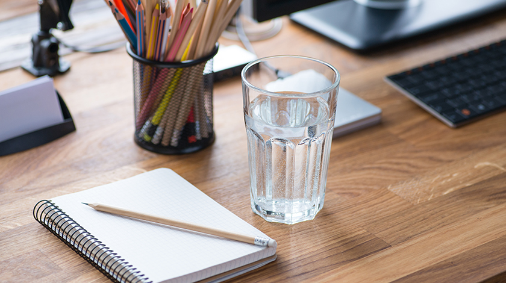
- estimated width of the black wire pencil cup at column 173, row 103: 3.6 in
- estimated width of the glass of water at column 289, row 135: 3.0 in
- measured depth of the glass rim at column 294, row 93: 27.2 in
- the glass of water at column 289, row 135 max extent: 6.0 in
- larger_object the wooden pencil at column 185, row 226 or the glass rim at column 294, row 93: the wooden pencil
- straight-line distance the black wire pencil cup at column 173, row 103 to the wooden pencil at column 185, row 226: 6.1 in
